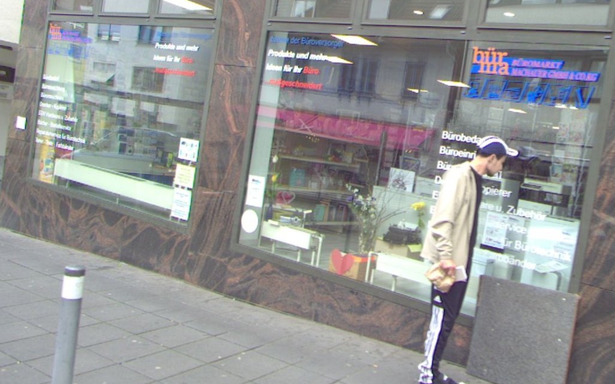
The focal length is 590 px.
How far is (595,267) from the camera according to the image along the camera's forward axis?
12.2ft

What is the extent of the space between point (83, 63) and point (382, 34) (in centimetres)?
528

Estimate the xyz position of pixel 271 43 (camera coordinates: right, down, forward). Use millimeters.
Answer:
(-334, -1390, 5841)

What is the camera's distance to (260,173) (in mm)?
6045

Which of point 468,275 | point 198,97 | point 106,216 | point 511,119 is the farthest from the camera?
point 198,97

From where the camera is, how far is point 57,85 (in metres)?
8.50

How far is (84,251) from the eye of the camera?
7.46 meters

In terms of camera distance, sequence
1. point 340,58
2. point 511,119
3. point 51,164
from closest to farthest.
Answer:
point 511,119
point 51,164
point 340,58

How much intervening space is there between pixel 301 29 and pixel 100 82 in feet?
14.6

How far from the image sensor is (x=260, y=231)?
6.05 meters

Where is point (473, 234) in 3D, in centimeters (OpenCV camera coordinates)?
(108, 27, 373)

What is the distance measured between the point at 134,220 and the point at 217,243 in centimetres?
136

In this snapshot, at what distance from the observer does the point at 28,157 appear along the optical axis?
8.38 metres

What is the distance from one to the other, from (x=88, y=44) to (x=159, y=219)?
2.45 metres

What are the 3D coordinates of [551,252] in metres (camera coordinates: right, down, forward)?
(1.97, 0.47, 4.56)

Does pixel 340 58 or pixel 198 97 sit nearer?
pixel 198 97

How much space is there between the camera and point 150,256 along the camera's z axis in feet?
22.0

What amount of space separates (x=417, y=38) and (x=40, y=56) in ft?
18.5

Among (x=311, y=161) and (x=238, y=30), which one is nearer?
(x=238, y=30)

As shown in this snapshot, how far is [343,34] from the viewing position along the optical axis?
200 inches

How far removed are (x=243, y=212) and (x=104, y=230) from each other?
221 centimetres

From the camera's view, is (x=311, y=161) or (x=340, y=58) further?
(x=340, y=58)

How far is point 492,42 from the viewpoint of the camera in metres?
4.24
